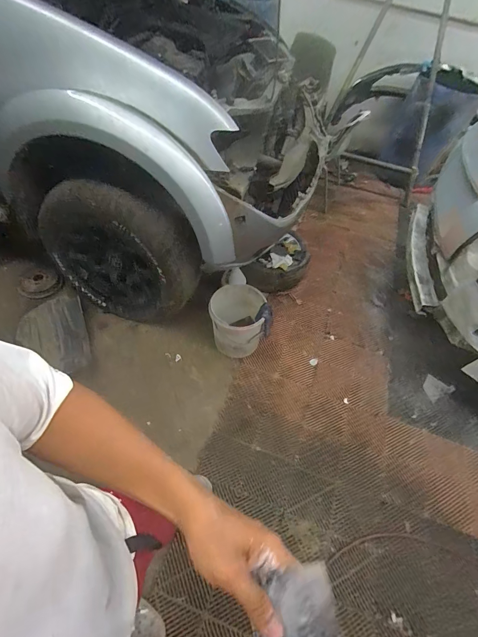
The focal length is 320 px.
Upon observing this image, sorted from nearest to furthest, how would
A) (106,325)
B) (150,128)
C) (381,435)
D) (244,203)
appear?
(150,128) < (244,203) < (381,435) < (106,325)

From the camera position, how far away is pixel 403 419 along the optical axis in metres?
1.642

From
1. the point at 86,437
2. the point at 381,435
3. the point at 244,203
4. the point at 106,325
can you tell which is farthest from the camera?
the point at 106,325

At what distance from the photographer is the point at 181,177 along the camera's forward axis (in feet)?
3.939

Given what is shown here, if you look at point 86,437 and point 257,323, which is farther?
point 257,323

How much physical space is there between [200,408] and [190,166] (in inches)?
42.94

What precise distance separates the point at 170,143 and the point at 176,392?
1125mm

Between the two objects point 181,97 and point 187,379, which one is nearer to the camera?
point 181,97

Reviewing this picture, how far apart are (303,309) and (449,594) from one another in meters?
1.430

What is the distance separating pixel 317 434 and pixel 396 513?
44.2cm

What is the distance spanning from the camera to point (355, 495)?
1400 mm

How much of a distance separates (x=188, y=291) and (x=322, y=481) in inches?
42.00

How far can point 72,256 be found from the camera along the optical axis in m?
1.627

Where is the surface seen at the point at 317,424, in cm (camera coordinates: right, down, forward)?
(39.4, 52.9, 159.5)

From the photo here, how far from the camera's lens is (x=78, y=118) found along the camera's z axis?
41.69 inches

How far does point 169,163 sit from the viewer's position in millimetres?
1156

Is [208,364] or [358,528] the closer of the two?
[358,528]

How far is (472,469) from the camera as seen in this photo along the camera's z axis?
148.7cm

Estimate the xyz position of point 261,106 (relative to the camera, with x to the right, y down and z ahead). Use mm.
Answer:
(90, -850, 1282)

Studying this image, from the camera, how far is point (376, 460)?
150.5cm

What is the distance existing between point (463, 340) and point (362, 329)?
665 millimetres

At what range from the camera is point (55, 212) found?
4.819ft

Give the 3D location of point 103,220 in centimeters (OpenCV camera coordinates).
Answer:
(-59.9, -43.2, 141.4)
